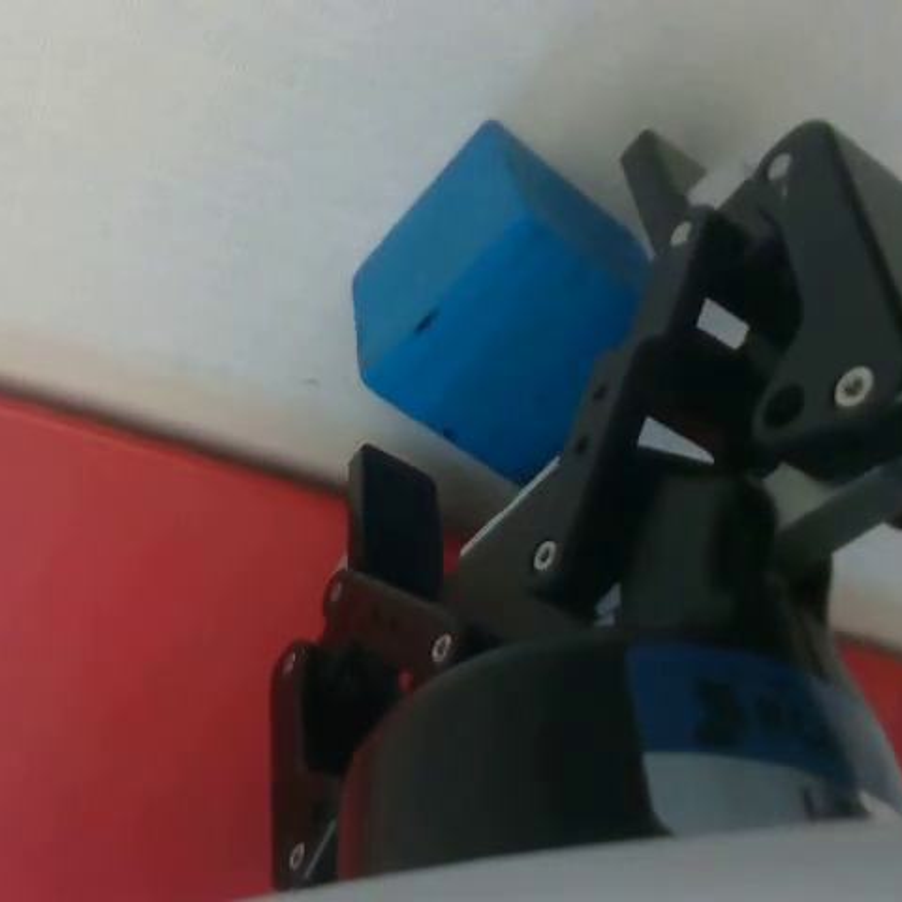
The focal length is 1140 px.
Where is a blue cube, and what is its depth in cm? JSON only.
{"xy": [493, 295], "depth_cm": 22.1}
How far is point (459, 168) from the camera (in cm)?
24.6
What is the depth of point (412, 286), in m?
0.237
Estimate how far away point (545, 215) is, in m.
0.216
